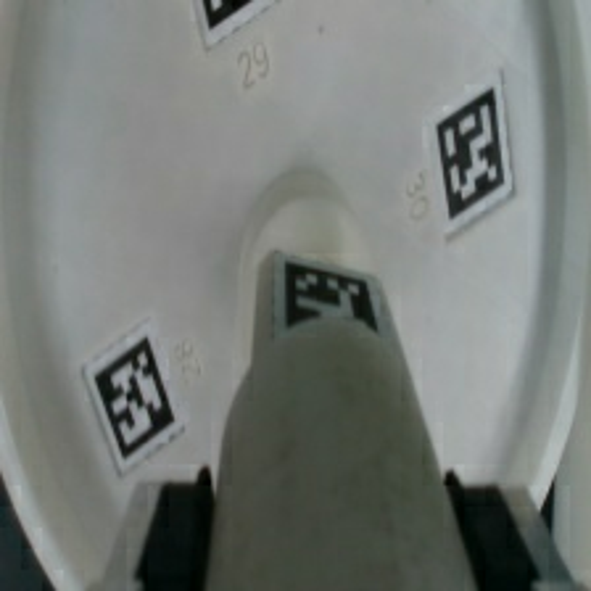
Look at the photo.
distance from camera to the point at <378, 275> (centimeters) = 14.8
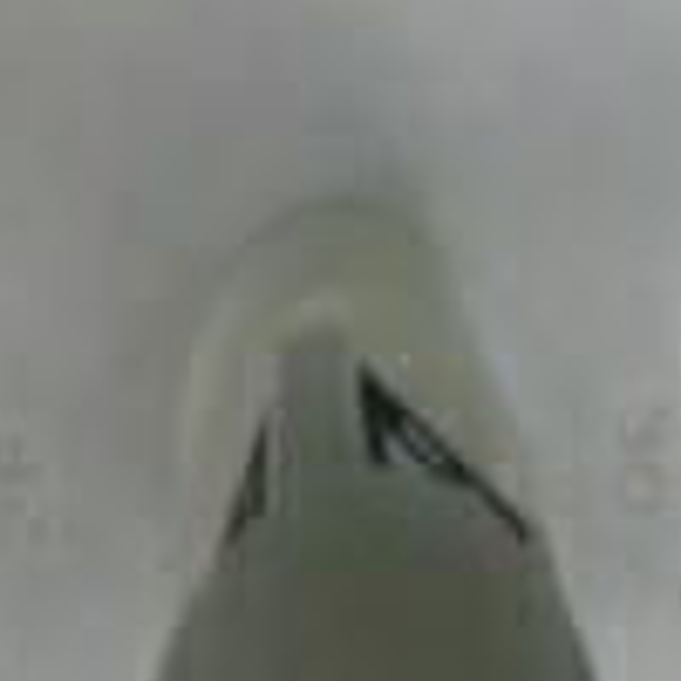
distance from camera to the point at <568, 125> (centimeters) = 14.5
